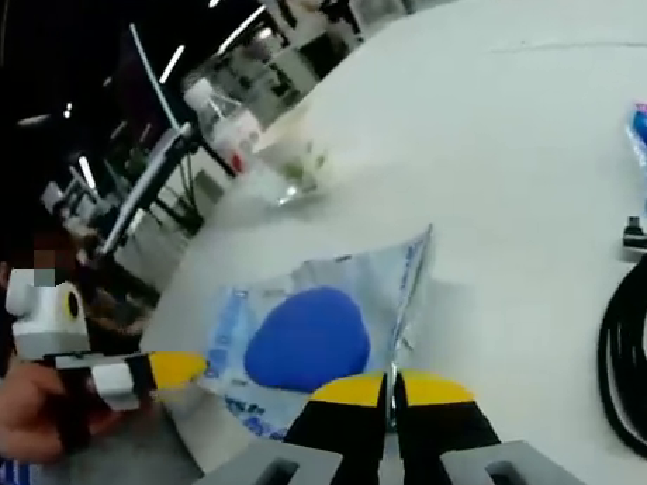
Would you say the surface at (462, 51) is behind the surface at (514, 354), depth-wise, from the camera's view? Write 1 for yes and 0 for no. 1
Depth comparison between the surface at (501, 27) and the surface at (329, 93): which is farther? Use a full sentence. Given the surface at (501, 27) and the surface at (329, 93), the farther one from the lens is the surface at (329, 93).
How far is the surface at (424, 45) from where the picture was taken? A rough figure will do. Use a full sentence. The distance from the camera to the surface at (424, 45) is 46 centimetres.
Is the surface at (588, 422) in front of the surface at (283, 284), as seen from the camera? Write 1 for yes and 0 for no. 1
How long would a straight line from the surface at (514, 354) to the surface at (283, 284) be? A rough figure will do. Use a full sentence. The surface at (514, 354) and the surface at (283, 284) are 16 centimetres apart.
